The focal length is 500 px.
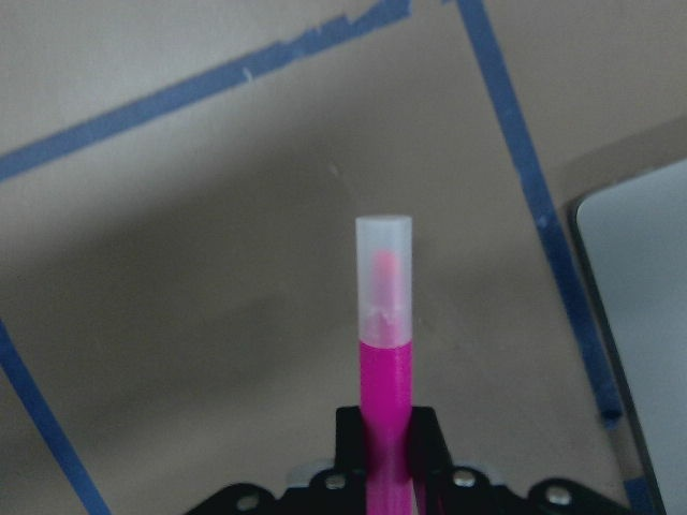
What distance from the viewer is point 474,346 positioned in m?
0.228

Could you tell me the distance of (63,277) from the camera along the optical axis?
22.2cm

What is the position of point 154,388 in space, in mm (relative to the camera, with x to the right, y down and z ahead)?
(-90, 60, 232)

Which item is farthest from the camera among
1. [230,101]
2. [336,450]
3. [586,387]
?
[586,387]

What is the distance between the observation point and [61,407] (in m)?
0.234

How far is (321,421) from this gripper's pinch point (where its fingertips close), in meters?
0.081

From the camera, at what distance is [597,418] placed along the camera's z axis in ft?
0.768

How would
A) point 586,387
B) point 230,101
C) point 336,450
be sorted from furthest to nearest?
point 586,387 > point 230,101 > point 336,450

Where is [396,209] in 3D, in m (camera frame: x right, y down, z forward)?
(0.022, -0.022, 0.216)

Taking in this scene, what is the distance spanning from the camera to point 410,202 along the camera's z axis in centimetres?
21.6

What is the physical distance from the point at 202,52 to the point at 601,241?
0.606 feet

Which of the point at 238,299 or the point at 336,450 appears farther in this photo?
the point at 238,299

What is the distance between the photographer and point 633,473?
0.782 feet

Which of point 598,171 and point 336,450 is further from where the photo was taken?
point 598,171

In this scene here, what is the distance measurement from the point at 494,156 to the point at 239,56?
0.374ft

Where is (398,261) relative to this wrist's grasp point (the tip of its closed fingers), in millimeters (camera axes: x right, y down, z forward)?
(3, -57, -15)

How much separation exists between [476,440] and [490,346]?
0.156ft

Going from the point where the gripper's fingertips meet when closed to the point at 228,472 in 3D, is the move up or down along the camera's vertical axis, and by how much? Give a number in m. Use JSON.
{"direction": "down", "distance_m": 0.045}

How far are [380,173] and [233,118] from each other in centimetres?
6.6

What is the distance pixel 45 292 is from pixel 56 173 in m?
0.054

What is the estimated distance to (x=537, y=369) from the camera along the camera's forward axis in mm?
230

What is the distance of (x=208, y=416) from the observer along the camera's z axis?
235 millimetres

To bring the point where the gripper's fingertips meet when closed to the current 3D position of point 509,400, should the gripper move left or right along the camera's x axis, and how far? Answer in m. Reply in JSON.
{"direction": "right", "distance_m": 0.064}

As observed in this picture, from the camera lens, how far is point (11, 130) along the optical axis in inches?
8.24

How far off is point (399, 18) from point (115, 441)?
0.229 metres

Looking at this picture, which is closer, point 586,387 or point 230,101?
point 230,101

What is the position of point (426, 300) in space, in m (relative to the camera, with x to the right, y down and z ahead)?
(0.036, 0.019, 0.224)
